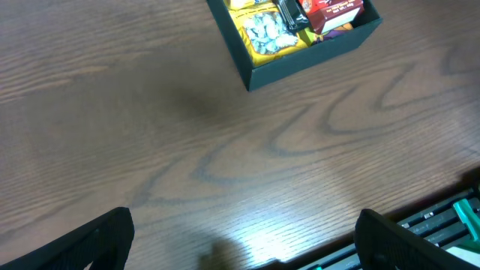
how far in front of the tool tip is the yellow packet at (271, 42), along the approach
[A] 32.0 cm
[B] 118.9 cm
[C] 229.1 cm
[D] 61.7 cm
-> A
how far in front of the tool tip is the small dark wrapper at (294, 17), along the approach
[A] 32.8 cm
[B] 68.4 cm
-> A
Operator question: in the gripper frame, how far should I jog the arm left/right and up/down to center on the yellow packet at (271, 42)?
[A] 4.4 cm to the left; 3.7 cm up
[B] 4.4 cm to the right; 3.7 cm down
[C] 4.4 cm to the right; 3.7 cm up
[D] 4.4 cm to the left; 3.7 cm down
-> C
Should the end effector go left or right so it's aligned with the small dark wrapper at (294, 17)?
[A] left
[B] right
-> B
